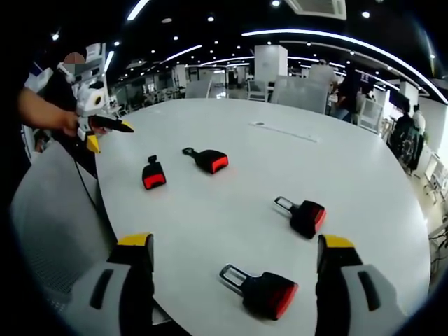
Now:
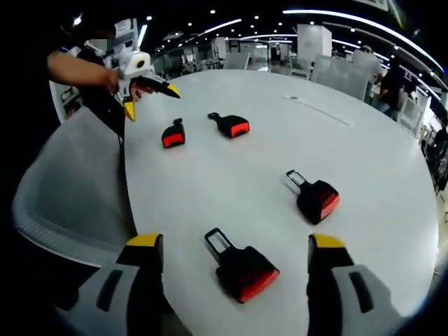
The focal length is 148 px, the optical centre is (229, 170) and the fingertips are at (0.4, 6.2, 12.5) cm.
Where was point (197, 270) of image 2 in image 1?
[220, 306]
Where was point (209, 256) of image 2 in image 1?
[229, 291]
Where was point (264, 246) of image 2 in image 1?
[275, 268]
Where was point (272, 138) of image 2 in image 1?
[251, 167]
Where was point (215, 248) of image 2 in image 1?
[234, 282]
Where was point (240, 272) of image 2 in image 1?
[267, 295]
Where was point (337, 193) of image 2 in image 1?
[323, 208]
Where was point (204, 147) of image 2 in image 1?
[187, 185]
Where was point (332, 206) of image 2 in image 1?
[322, 220]
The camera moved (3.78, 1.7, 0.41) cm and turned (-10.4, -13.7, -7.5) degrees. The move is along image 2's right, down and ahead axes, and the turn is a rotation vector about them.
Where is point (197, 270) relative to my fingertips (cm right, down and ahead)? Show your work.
Same point in image 1: (220, 306)
Lens distortion: large, but it mostly cancels out here
With the camera's turn undone = (220, 306) rotated by (10.4, 13.7, 7.5) degrees = (241, 263)
Parallax in x = 241 − 197 = 44 px
Pixels from centre = 241 − 229 = 12 px
Depth = (focal length × move right − pixels from centre × move ahead) ÷ parallax = (148 × 3.78 − 12 × 0.41) ÷ 44 = (559.44 − 4.92) ÷ 44 = 554.52 ÷ 44 = 12.6 cm
Right of the camera ≈ -3.4 cm
Down from the camera ≈ 10.4 cm
From the fingertips = (right, down, depth) − fingertips = (-3.4, 10.4, 12.6) − (0.4, 6.2, 12.5) = (-3.8, 4.2, 0.1) cm
Is that point where the fingertips would close? no
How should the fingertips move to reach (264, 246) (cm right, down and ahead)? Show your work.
Same point in image 1: (275, 268)
Lens distortion: too large to triangulate
Depth by eye ≈ 14.9 cm
Right of the camera ≈ 4.0 cm
Down from the camera ≈ 8.5 cm
From the fingertips = (right, down, depth) − fingertips = (4.0, 8.5, 14.9) − (0.4, 6.2, 12.5) = (3.6, 2.3, 2.4) cm
Is that point where the fingertips would close? no
